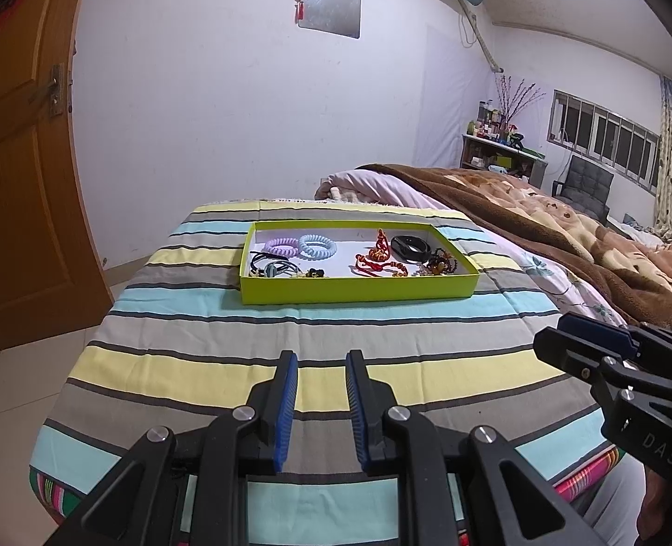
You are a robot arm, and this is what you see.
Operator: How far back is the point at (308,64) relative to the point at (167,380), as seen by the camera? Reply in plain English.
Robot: Roughly 988mm.
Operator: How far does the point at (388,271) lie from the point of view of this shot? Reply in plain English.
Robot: The point at (388,271) sits about 366mm away.
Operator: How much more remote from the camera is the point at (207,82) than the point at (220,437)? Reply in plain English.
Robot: It's 903mm farther away.
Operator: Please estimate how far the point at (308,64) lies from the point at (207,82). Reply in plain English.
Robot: They're about 527mm apart.
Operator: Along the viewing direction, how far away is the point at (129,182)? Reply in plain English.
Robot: Approximately 976mm.
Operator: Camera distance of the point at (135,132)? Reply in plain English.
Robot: Roughly 887mm.
